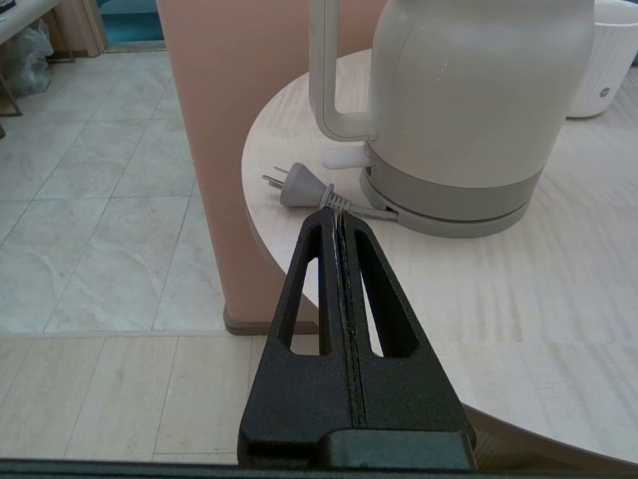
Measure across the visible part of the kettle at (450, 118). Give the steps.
Physical span ≈ 16.4 cm
Edge pixels: (316, 118), (564, 118)
Span in pixels = 564 - 316 = 248 px
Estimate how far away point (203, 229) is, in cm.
145.8
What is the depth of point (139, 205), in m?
1.544
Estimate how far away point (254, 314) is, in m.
1.150
